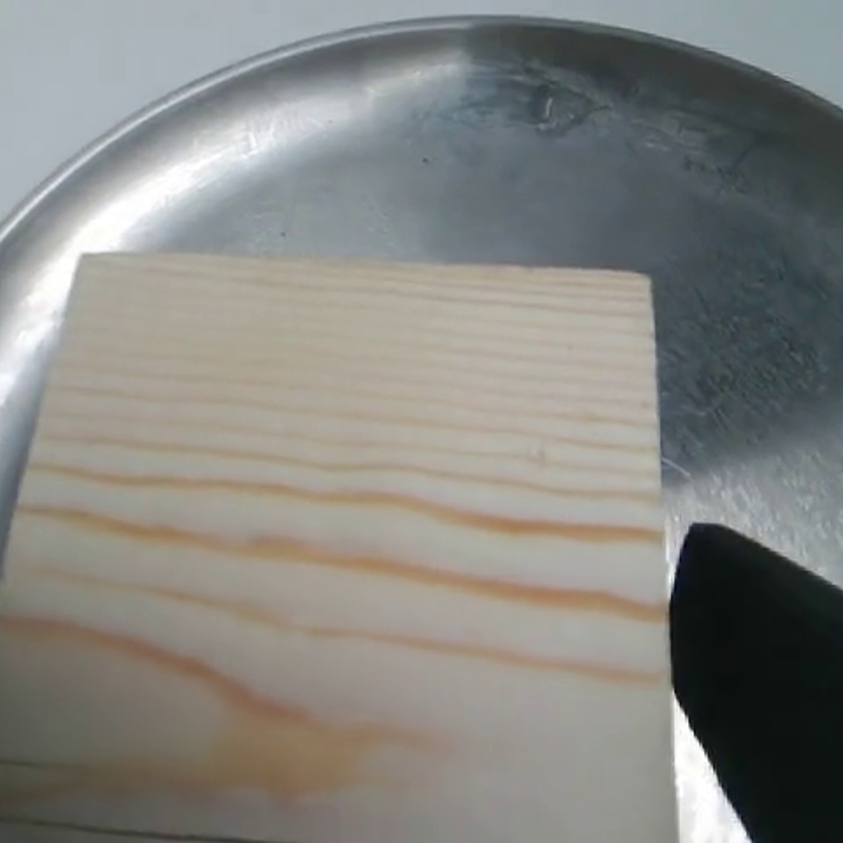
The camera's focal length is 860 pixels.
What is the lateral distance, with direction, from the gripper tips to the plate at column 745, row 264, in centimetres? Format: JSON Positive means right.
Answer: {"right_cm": 10.1}
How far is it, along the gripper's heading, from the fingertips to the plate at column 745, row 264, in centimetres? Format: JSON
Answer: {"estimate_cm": 10.3}
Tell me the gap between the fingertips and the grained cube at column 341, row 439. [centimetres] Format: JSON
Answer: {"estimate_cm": 3.1}
